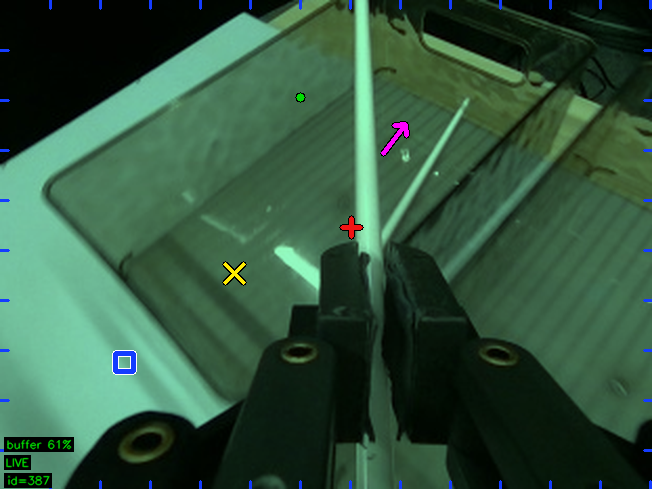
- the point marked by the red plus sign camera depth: 0.282 m
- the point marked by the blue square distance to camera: 0.250 m
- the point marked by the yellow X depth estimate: 0.273 m
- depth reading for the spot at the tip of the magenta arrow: 0.326 m
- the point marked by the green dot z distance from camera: 0.320 m
